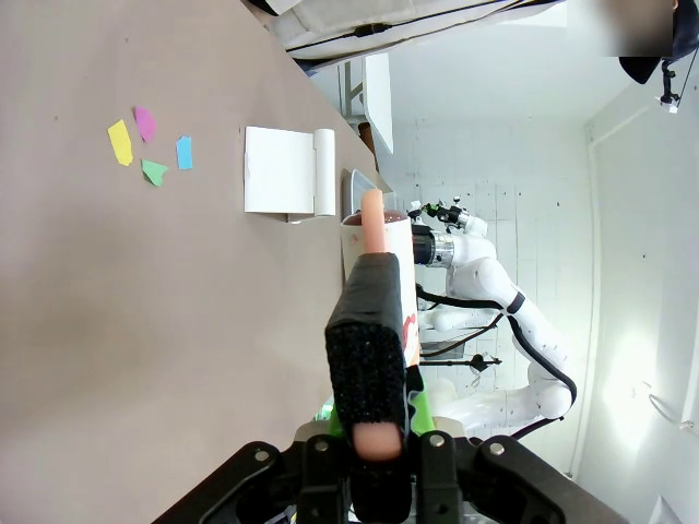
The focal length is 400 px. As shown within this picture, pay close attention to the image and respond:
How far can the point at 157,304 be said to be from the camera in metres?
0.30

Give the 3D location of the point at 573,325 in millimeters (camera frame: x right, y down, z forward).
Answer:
(2432, 627, 3801)

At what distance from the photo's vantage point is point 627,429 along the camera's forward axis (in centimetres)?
270.5

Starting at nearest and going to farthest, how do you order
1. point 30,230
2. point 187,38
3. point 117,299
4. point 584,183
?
point 30,230 < point 117,299 < point 187,38 < point 584,183

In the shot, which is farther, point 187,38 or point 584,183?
point 584,183

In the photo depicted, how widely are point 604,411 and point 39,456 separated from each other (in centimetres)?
430.0

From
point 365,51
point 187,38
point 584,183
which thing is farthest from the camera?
point 584,183

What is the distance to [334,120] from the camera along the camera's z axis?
82.3 cm

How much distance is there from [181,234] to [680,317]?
10.384ft

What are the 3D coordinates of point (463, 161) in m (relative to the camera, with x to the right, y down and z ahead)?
(1.262, -1.178, 4.150)

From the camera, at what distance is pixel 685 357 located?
204.4 cm

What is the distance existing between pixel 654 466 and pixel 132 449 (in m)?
3.48

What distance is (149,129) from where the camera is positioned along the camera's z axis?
0.921 ft

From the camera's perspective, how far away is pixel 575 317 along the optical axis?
3802 millimetres

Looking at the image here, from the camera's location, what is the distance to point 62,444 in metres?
0.19

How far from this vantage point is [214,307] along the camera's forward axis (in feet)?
1.26

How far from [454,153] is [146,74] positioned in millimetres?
4271

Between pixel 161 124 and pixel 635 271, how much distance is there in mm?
3736

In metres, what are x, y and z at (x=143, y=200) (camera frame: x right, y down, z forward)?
(-0.162, -0.053, 0.282)

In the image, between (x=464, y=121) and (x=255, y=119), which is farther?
(x=464, y=121)

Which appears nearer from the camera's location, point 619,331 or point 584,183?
point 619,331

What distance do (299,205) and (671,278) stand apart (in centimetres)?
311.2

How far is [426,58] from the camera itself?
3064mm
